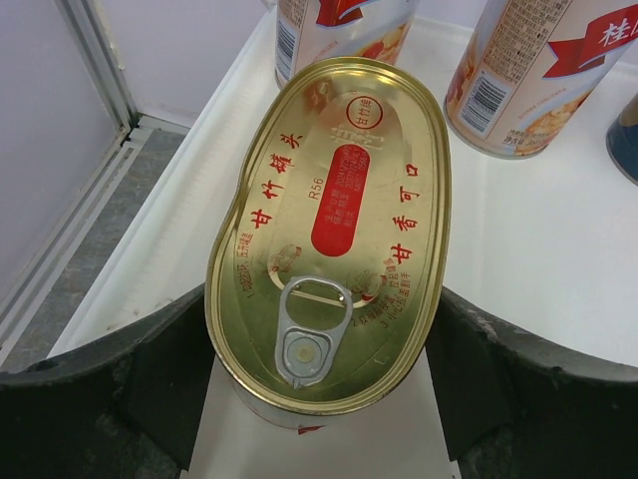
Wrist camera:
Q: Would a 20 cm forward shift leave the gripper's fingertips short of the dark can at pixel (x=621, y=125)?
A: Nope
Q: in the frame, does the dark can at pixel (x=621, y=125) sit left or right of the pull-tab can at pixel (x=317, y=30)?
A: Right
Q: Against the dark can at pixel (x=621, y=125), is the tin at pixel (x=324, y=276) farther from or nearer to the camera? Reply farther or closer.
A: Closer
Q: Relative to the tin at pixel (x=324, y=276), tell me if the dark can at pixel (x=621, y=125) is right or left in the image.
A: Right
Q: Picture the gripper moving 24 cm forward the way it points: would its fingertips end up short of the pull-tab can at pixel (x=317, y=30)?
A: Nope
